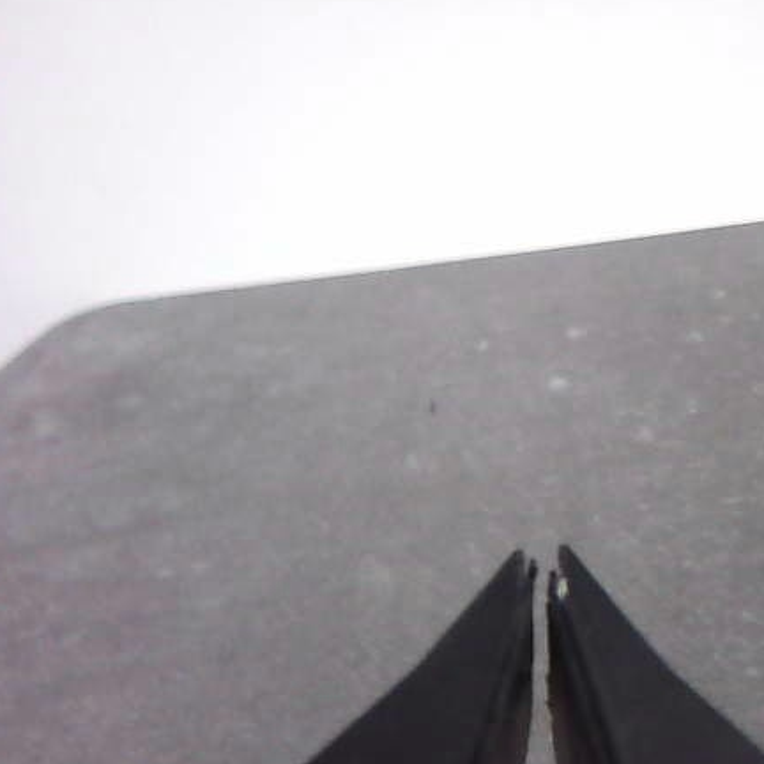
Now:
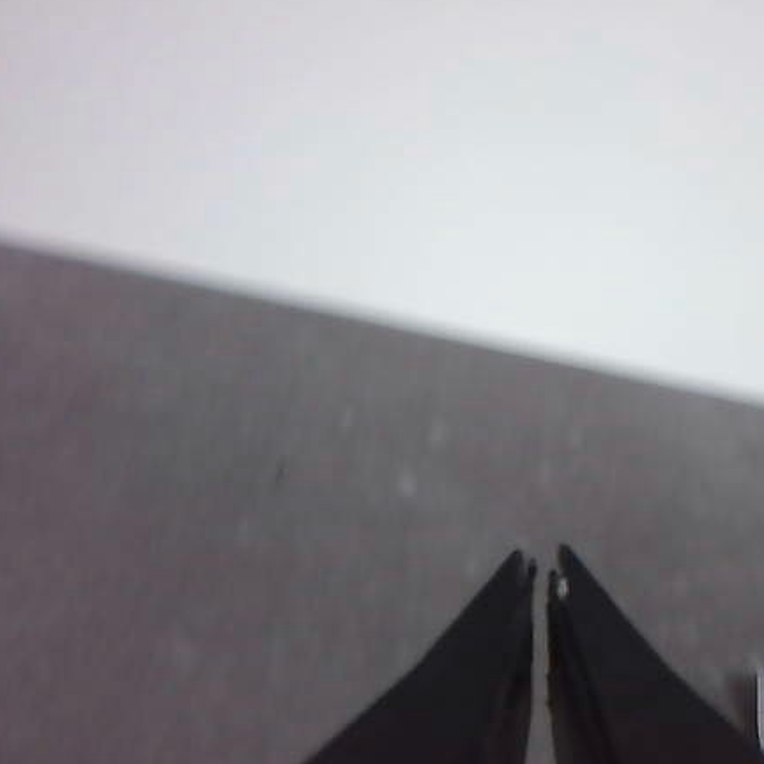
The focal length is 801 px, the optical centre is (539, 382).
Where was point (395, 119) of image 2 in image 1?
[434, 44]
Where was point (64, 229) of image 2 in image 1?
[187, 269]
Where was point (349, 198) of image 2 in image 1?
[420, 143]
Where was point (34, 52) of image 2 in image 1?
[101, 113]
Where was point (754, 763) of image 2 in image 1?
on the gripper
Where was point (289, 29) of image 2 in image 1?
out of view
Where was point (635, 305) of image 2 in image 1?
[743, 142]
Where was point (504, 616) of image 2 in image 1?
on the gripper
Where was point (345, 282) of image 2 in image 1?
[445, 228]
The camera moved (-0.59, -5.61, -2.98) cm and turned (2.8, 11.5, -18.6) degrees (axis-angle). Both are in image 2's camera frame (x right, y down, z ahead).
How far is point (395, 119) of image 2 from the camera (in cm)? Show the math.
Same point in image 1: (434, 44)
Lens distortion: small
Without the rotation = (434, 44) rotated by (-2.8, -11.5, 18.6) degrees = (382, 36)
Parallax in y = 36 - 119 = -83 px
Pixels from centre = 36 - 382 = -346 px
Depth = (focal length × move down - pixels from centre × move ahead) / parallax = (801 × (-5.61) - (-346) × (-2.98)) / (-83) = (-4493.61 - 1031.08) / (-83) = -5524.69 / (-83) = 66.6 cm
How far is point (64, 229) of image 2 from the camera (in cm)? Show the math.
Same point in image 1: (187, 269)
Lens distortion: small
Without the rotation = (187, 269) rotated by (-2.8, -11.5, 18.6) degrees = (38, 153)
Parallax in y = 153 - 229 = -76 px
Pixels from centre = 153 - 382 = -229 px
Depth = (focal length × move down - pixels from centre × move ahead) / parallax = (801 × (-5.61) - (-229) × (-2.98)) / (-76) = (-4493.61 - 682.42) / (-76) = -5176.03 / (-76) = 68.1 cm
